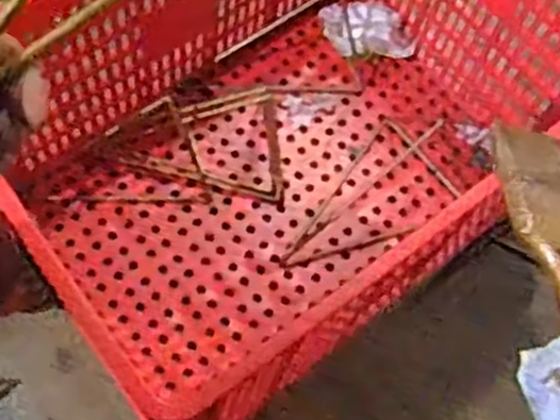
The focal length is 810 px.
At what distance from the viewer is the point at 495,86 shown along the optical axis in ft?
3.366

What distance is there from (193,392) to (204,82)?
1.353ft

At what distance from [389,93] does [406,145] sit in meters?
0.083

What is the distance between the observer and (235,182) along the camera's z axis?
102.9 cm

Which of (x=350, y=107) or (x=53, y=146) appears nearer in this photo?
(x=53, y=146)

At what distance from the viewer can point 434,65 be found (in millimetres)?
1092

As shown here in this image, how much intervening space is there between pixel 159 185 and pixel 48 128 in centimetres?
15.9

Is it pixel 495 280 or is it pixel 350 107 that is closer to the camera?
pixel 495 280

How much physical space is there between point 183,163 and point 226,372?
0.271 meters

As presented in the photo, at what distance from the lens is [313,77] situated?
3.608 feet

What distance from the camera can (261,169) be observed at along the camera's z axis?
1036mm

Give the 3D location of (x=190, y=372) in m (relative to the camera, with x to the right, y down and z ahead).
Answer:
(-0.102, 0.184, 0.929)

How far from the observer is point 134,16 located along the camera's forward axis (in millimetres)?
881

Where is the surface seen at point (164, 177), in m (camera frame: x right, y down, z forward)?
(-0.147, -0.042, 1.026)

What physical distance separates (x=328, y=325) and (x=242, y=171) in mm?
224

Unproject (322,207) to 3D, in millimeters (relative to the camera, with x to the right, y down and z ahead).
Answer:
(52, -3, 1029)

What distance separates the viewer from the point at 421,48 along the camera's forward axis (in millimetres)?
1094

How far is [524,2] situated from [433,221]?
276 millimetres

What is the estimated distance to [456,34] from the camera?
1.030 metres

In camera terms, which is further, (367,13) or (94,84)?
(367,13)

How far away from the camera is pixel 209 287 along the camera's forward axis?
38.51 inches
